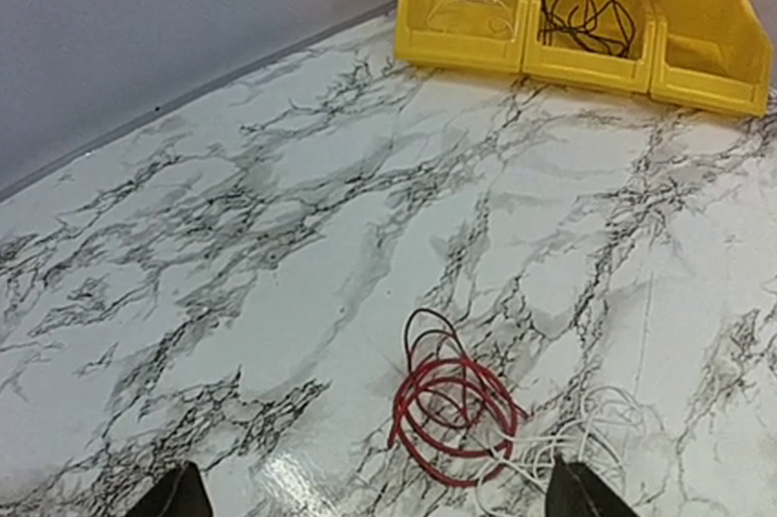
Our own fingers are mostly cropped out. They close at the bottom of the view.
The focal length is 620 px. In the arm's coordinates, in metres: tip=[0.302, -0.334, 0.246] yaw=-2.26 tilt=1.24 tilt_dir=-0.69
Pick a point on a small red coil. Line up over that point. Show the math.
Small red coil: at (455, 408)
Where the gripper would land: below the image
Offset right in the image ≈ 0.043 m
Offset up in the image ≈ 0.127 m
Image right, in the arm's axes = (cos(yaw), sin(yaw)) = (cos(-2.26), sin(-2.26)) = (-0.636, -0.772)
Image up, in the arm's axes = (-sin(yaw), cos(yaw)) = (0.772, -0.636)
Move = offset right × image right + offset up × image up = 0.043 × (-0.636, -0.772) + 0.127 × (0.772, -0.636) = (0.071, -0.114) m
Goal = tip + move = (0.302, -0.334) + (0.071, -0.114) = (0.373, -0.448) m
Distance to move = √(0.071² + (-0.114)²) = 0.134 m
Already lined up (within 0.02 m)? 0.134 ≥ 0.02, so no
